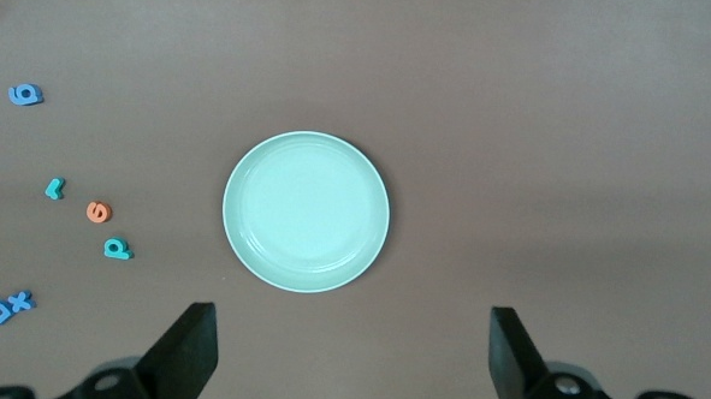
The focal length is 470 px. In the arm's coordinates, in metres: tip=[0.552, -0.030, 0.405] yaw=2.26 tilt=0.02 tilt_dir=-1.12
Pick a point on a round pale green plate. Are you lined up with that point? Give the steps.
Round pale green plate: at (306, 210)
Where the gripper would land: (383, 159)
Gap right in the image ≈ -0.096 m
Gap up in the image ≈ -0.062 m
Image right, in the arm's axes = (cos(yaw), sin(yaw)) = (cos(2.26), sin(2.26)) = (-0.636, 0.772)
Image up, in the arm's axes = (-sin(yaw), cos(yaw)) = (-0.772, -0.636)
Move = gap right × image right + gap up × image up = -0.096 × (-0.636, 0.772) + (-0.062) × (-0.772, -0.636) = (0.109, -0.035) m
New position = tip + move = (0.552, -0.030) + (0.109, -0.035) = (0.661, -0.065) m
Length of the move = √(0.109² + (-0.035)²) = 0.114 m
Lined up (within 0.02 m)? 0.114 ≥ 0.02, so no
